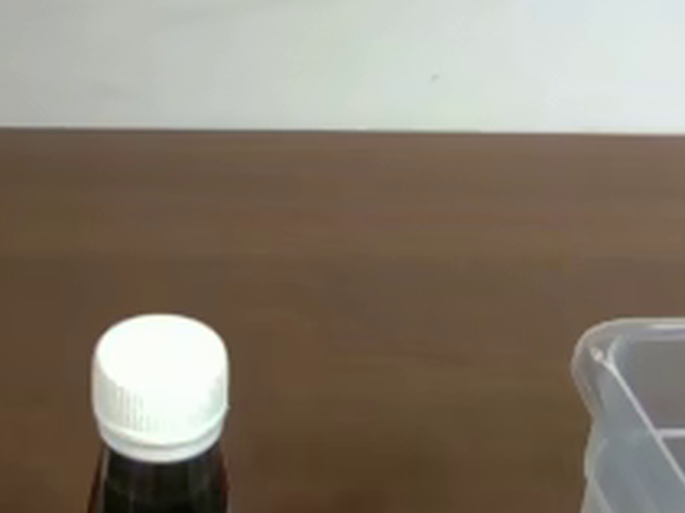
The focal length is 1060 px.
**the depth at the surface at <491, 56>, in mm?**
The depth is 623 mm.

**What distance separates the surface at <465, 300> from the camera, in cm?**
The depth is 47.5 cm.

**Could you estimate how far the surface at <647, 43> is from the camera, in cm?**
The depth is 63.2 cm.

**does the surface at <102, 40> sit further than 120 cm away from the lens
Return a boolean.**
false

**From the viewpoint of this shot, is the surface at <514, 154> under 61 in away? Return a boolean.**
true

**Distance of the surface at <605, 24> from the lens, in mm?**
Close to 622 mm.

